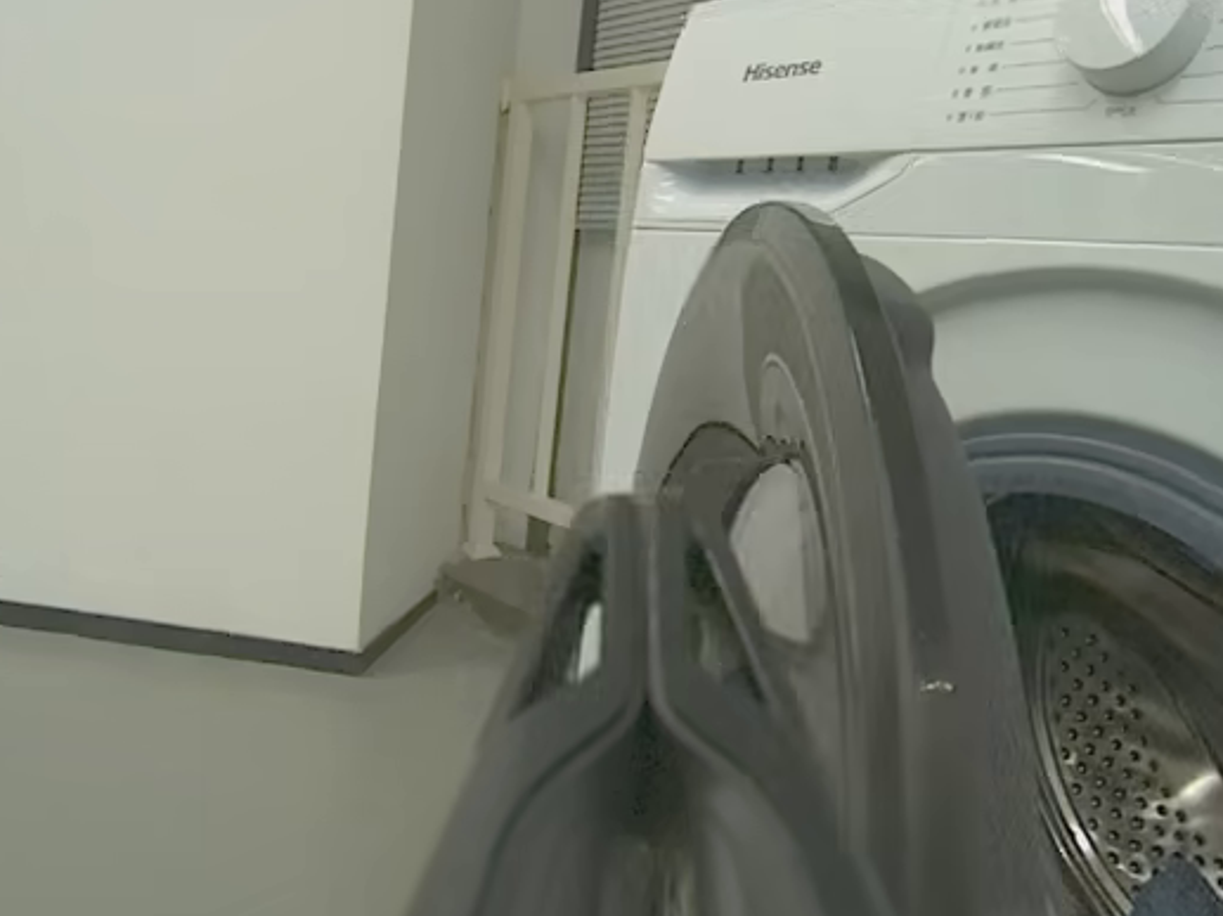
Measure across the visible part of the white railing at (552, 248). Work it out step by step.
Real size: about 78.4 cm
Opposite edges: (495, 549), (585, 75)
Apparent size = sqrt((585 - 495)^2 + (549 - 75)^2) = 482 px
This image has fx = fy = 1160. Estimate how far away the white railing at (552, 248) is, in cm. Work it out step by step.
Distance from the camera = focal length * real size / apparent size = 1160 * 78.4 / 482 = 188.7 cm
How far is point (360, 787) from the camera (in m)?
1.360
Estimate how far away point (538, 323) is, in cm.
186.7
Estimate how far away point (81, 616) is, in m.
1.705
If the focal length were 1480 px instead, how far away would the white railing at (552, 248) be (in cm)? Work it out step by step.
Distance from the camera = focal length * real size / apparent size = 1480 * 78.4 / 482 = 240.7 cm
